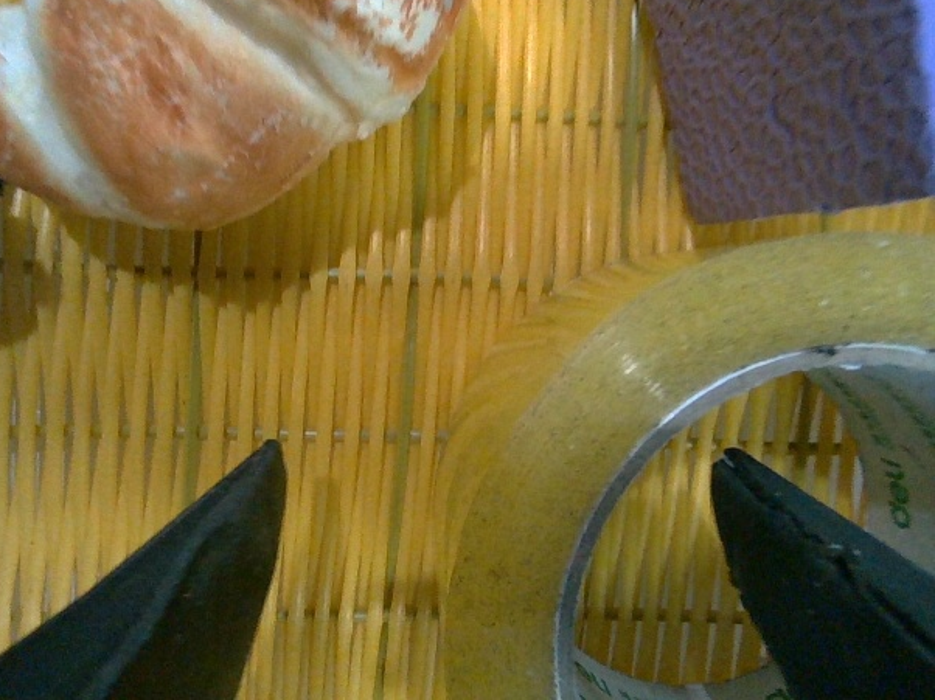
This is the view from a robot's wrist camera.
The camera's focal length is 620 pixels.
Aligning the TCP with the tape at column 643, row 346 requires a shift to the right.
The gripper's vertical error to the tape at column 643, row 346, expressed in its own frame, is 2.9 cm up.
Relative to the camera, the tape at column 643, row 346 sits at a depth of 7.9 cm.
